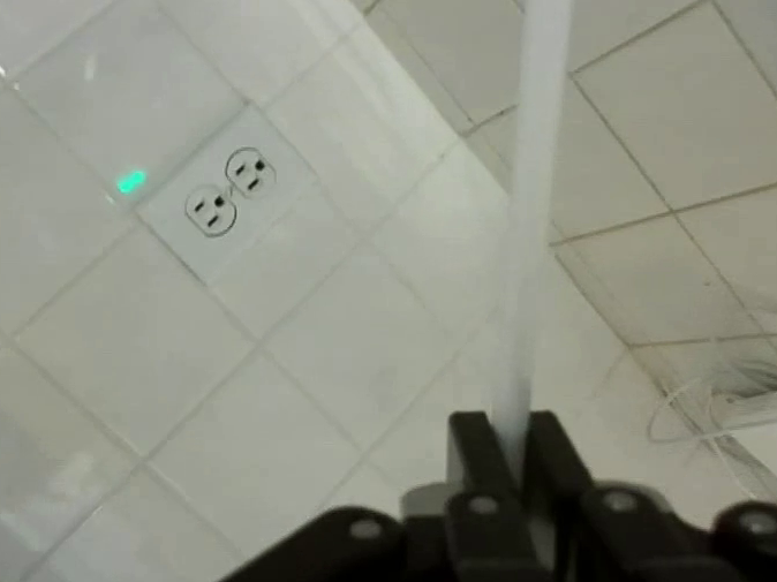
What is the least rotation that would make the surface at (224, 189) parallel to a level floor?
About 88 deg.
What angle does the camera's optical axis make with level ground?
About 22 deg.
